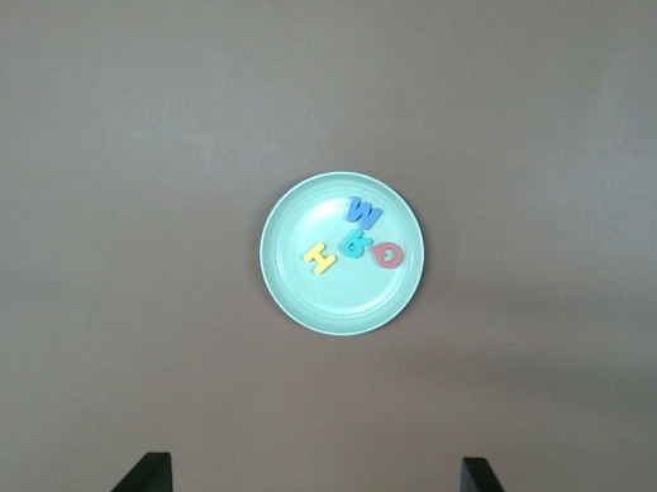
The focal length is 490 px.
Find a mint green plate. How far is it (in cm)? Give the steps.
Position in the image: (319, 305)
Opposite edges: (269, 217), (415, 290)
Span in the image = sqrt((415 - 269)**2 + (290 - 217)**2) = 163 px
Actual span ~ 19.9 cm
Depth = focal length * actual span / span in the image = 490 * 19.9 / 163 = 59.8 cm
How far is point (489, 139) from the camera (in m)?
0.589
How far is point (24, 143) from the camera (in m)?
0.615
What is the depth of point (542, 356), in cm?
63.2
